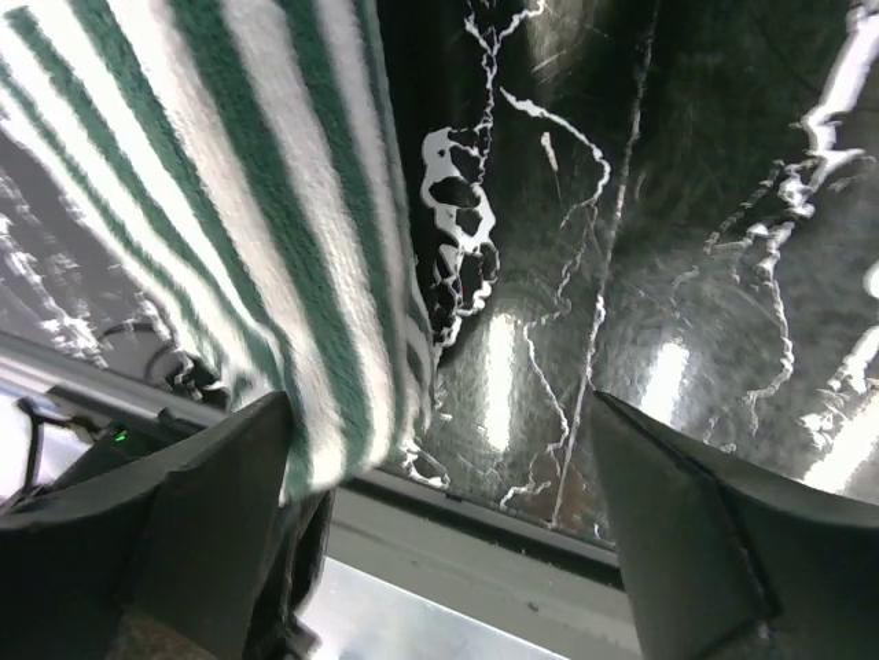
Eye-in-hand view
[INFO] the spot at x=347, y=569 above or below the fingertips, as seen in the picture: Below
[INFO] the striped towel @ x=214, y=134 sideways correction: Left by 4cm
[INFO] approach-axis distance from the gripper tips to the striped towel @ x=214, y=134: 2cm
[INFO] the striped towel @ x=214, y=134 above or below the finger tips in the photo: Above
